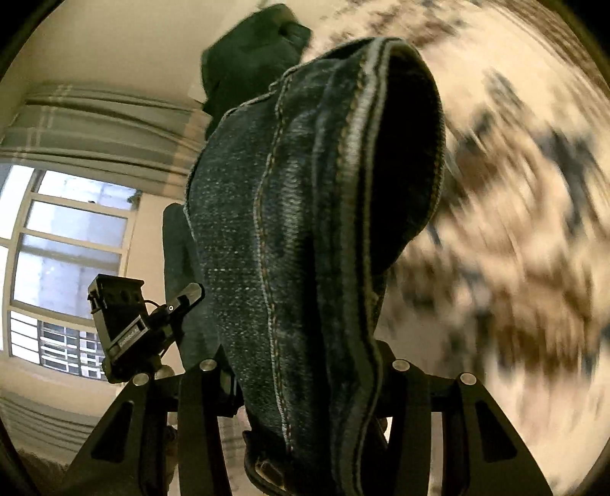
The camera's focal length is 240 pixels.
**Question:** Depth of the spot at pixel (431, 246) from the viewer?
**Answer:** Estimated at 242 mm.

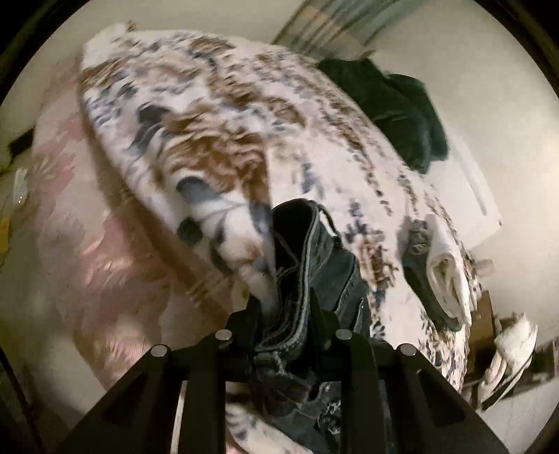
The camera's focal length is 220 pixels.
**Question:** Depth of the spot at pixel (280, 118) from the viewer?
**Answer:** Estimated at 445 mm.

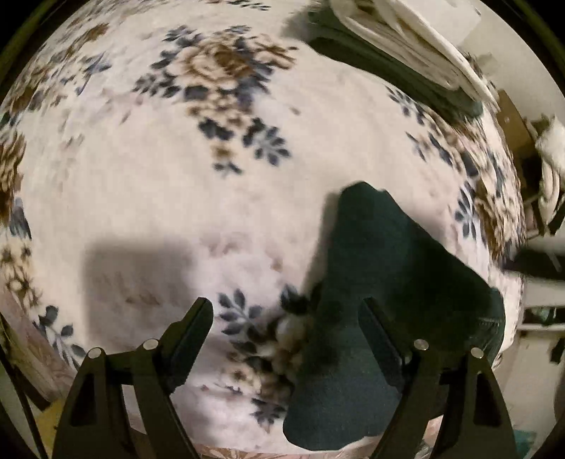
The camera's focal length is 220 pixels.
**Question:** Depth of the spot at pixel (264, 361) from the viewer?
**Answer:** Estimated at 167 mm.

